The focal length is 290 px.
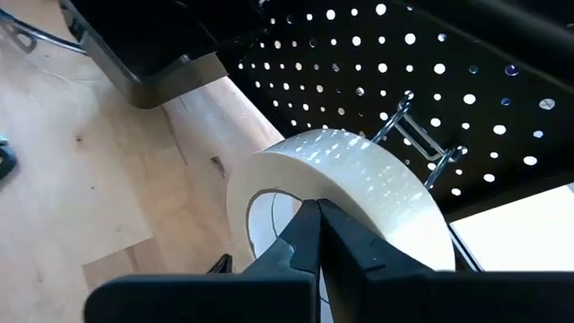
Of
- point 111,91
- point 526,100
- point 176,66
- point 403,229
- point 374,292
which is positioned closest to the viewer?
point 374,292

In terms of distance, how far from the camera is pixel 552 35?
5.58 inches

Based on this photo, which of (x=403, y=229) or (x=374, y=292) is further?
(x=403, y=229)

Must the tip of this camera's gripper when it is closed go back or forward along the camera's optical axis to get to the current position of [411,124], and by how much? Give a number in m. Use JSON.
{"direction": "forward", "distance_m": 0.095}

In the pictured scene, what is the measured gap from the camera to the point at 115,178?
0.698 ft

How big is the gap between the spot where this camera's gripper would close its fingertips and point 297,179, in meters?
0.016

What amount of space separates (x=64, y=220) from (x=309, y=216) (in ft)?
0.603

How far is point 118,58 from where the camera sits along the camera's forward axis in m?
0.181

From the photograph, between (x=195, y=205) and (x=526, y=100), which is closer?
(x=526, y=100)

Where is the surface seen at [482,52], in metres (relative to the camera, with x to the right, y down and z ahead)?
(0.108, -0.062, 0.163)

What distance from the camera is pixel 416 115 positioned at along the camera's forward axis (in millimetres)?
202

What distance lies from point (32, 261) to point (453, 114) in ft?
0.897

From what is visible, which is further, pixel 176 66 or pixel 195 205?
pixel 195 205

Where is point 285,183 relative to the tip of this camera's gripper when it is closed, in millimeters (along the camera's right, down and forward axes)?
(-14, -10, 11)

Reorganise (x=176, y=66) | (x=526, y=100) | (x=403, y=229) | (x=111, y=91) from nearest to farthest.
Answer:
(x=403, y=229) < (x=526, y=100) < (x=176, y=66) < (x=111, y=91)

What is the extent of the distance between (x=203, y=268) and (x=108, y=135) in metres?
0.127

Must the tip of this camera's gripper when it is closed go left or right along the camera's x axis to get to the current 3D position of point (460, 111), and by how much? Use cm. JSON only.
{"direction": "right", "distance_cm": 9.6}

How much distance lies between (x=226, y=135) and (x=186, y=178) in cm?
6.0

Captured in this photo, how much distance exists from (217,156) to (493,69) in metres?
0.212

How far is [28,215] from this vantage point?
0.587 feet

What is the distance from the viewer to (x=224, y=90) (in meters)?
0.303

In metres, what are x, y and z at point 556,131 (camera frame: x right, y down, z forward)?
(0.146, -0.017, 0.159)

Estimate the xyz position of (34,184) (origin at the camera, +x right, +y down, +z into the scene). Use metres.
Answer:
(-0.169, 0.014, 0.188)

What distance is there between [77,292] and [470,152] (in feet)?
0.857

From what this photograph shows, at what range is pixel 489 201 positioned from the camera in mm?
193

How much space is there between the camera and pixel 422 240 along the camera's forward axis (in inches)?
4.14

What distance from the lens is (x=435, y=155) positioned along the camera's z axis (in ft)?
0.665
